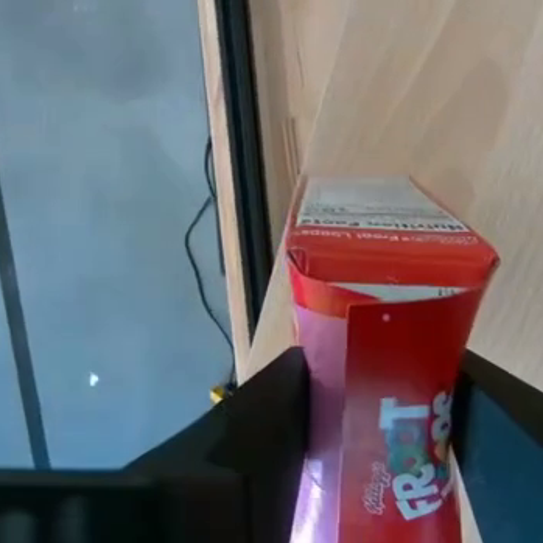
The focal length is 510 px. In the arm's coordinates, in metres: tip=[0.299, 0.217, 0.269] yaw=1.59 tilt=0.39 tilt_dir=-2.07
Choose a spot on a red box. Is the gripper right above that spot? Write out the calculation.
Red box: at (385, 336)
Spot straight below the gripper: (384, 372)
Error right in the image ≈ 0.007 m
Error up in the image ≈ 0.015 m
Image right, in the arm's axes = (cos(yaw), sin(yaw)) = (cos(1.59), sin(1.59)) = (-0.019, 1.000)
Image up, in the arm's axes = (-sin(yaw), cos(yaw)) = (-1.000, -0.019)
Move = error right × image right + error up × image up = 0.007 × (-0.019, 1.000) + 0.015 × (-1.000, -0.019) = (-0.015, 0.007) m
Goal = tip + move = (0.299, 0.217) + (-0.015, 0.007) = (0.284, 0.224) m
Distance to move = √((-0.015)² + 0.007²) = 0.017 m
Lined up (within 0.02 m)? 0.017 < 0.02, so yes
